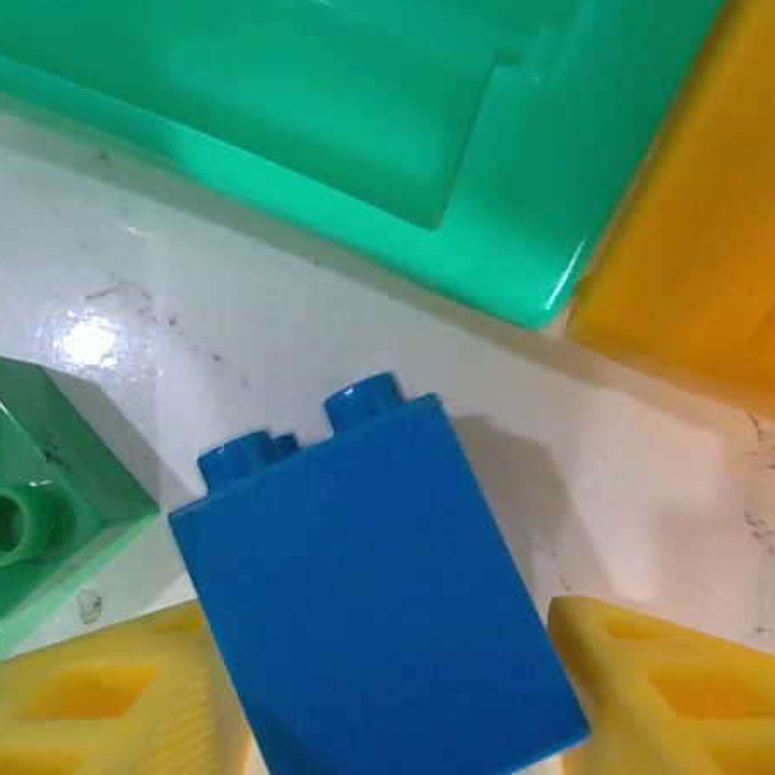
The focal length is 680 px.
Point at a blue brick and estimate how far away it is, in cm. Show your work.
Position in the image: (377, 628)
Opposite edges: (230, 671), (503, 546)
Apparent size = sqrt((503 - 230)^2 + (671 - 546)^2) = 300 px
Actual size: about 3.0 cm
Distance = focal length * actual size / apparent size = 680 * 3.0 / 300 = 6.8 cm
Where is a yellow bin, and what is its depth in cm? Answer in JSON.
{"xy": [772, 274], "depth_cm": 6.1}
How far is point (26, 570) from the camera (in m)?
0.081
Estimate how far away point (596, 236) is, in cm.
6.5
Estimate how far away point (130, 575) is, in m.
0.100
